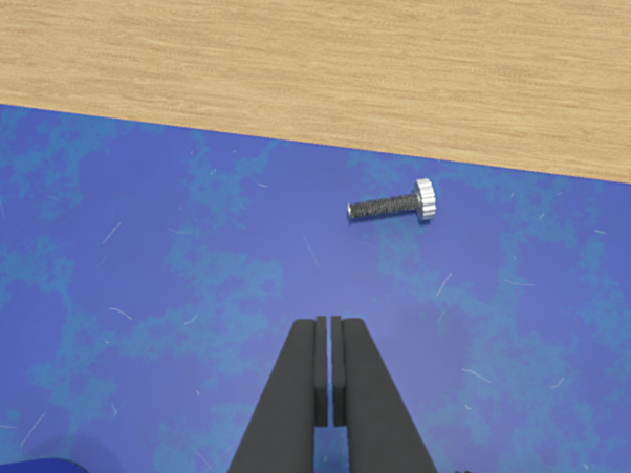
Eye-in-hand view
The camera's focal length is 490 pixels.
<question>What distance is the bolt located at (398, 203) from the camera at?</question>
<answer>approx. 11.1 inches</answer>
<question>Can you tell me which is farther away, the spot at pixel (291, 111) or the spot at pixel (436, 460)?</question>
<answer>the spot at pixel (291, 111)</answer>
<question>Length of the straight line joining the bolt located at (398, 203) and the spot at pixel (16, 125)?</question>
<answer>approx. 10.5 inches</answer>
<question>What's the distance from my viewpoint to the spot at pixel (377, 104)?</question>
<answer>approx. 48.9 inches</answer>
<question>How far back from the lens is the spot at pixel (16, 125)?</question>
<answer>approx. 13.3 inches</answer>
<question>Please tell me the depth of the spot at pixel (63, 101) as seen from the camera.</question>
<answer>approx. 51.6 inches</answer>
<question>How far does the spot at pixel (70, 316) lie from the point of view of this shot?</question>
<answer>approx. 11.4 inches</answer>
